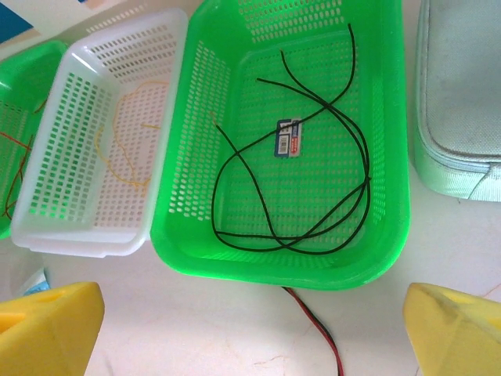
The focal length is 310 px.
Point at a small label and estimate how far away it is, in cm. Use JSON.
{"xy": [287, 141], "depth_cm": 40.8}
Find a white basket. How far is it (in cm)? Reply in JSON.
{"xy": [117, 77], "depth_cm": 56.7}
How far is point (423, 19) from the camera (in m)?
0.289
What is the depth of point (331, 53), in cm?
41.8
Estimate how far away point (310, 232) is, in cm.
35.7
